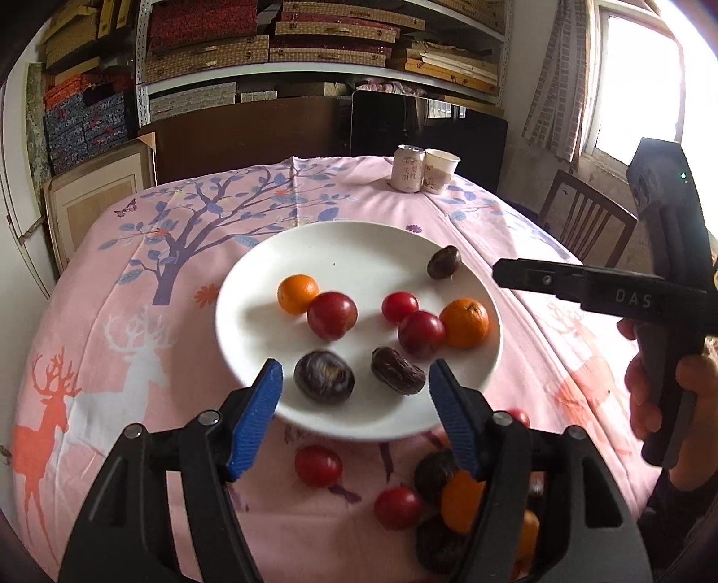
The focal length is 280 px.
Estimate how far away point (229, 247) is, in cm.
33.1
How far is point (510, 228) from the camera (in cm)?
43.6
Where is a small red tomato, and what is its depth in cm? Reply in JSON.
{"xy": [317, 466], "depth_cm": 14.3}
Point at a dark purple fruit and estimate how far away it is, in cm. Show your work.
Position in the image: (322, 375)
Edge pixels: (303, 356), (346, 399)
Span in the image = sqrt((346 - 303)**2 + (399 - 356)**2) = 61 px
Physical span ~ 4.3 cm
Depth = focal length * physical span / span in the image = 280 * 4.3 / 61 = 19.7 cm
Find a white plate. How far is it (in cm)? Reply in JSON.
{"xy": [367, 262], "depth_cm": 32.2}
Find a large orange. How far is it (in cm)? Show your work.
Position in the image: (297, 290)
Edge pixels: (284, 310), (308, 275)
Span in the image = sqrt((308 - 284)**2 + (310 - 275)**2) = 42 px
Physical span ~ 3.7 cm
Depth = focal length * physical span / span in the image = 280 * 3.7 / 42 = 24.7 cm
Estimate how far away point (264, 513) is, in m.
0.13
